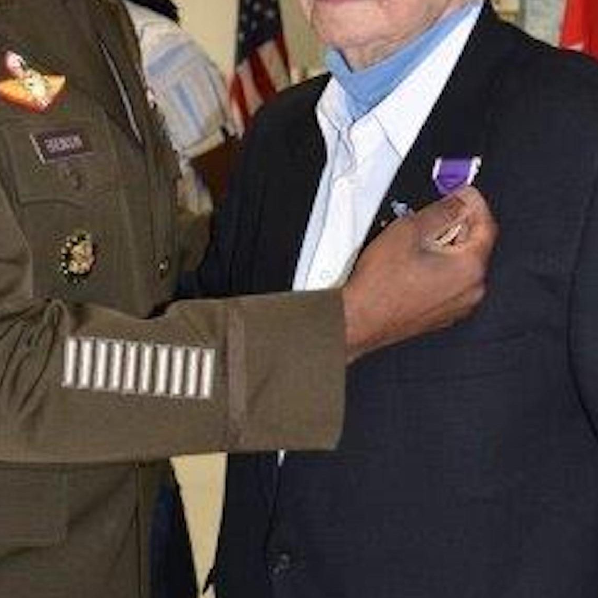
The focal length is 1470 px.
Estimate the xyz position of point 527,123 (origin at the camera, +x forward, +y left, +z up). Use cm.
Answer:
(128, -20, 15)

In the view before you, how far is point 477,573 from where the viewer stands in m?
1.32

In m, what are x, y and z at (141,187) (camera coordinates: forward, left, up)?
(1.48, 0.16, 0.11)

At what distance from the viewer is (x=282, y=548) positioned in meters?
1.39

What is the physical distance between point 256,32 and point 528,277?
4.83 metres

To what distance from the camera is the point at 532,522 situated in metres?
1.31

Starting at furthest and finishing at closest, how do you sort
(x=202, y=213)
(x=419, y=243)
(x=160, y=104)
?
(x=160, y=104), (x=202, y=213), (x=419, y=243)

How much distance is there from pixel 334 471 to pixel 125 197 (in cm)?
34

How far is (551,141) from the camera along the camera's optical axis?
1.26 metres

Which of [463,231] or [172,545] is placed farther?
[172,545]

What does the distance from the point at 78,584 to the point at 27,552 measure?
0.07 meters

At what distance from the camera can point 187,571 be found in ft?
11.3

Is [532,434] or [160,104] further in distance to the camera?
[160,104]

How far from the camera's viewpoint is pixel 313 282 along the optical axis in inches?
55.7

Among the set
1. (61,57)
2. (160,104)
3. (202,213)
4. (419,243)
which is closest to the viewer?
(419,243)

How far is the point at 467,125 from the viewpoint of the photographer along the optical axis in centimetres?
132

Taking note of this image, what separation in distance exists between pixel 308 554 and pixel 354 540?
0.06 meters

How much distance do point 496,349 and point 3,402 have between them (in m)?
0.42

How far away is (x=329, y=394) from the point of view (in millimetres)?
1242

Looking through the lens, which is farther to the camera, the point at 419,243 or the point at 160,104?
the point at 160,104

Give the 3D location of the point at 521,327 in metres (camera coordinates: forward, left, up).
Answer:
(1.27, -0.19, -0.02)

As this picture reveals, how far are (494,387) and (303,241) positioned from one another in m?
0.27

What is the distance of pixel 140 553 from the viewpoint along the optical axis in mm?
1538
